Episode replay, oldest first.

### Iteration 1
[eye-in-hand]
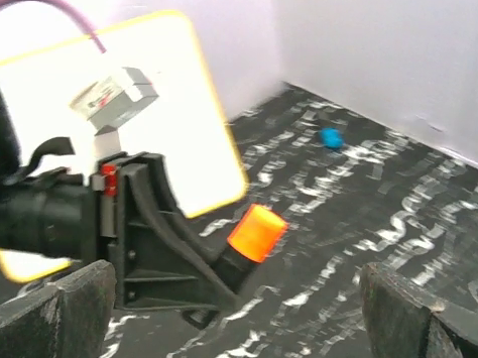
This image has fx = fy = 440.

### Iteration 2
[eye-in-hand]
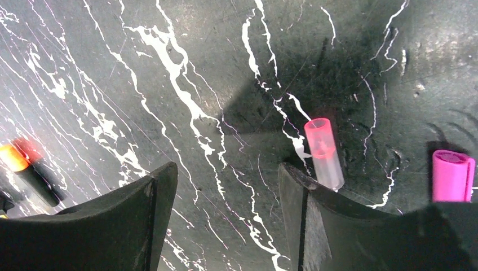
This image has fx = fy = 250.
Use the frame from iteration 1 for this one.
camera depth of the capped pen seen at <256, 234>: 11.6 inches.
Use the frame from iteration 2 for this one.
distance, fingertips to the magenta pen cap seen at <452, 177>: 4.3 inches.
